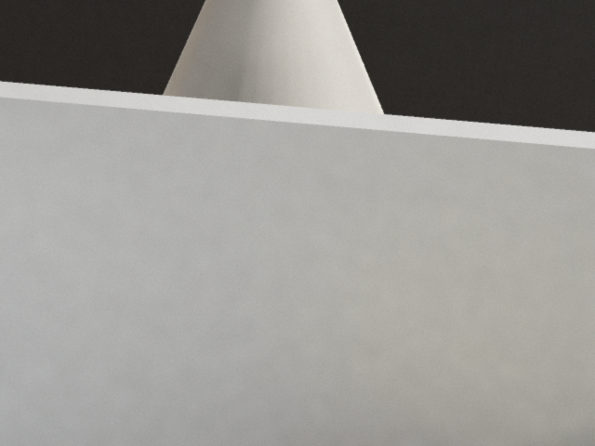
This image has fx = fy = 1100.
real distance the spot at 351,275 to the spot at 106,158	0.08 m
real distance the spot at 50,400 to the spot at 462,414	0.13 m
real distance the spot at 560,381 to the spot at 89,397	0.15 m
